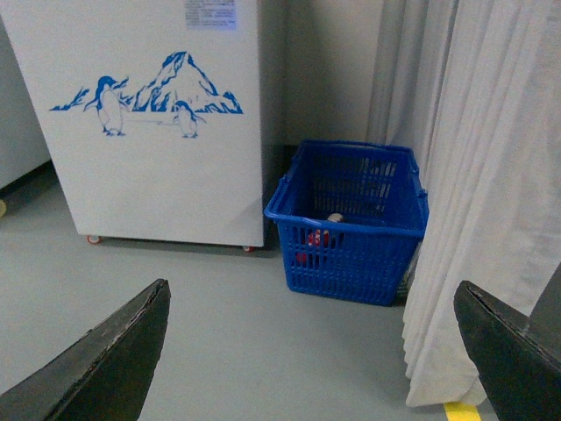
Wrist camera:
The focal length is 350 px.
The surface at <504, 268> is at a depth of 41.9 centimetres.
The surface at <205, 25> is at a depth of 65.3 centimetres.
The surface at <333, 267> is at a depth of 78.3 centimetres.
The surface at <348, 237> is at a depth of 72.7 centimetres.
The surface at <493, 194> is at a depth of 38.5 centimetres.
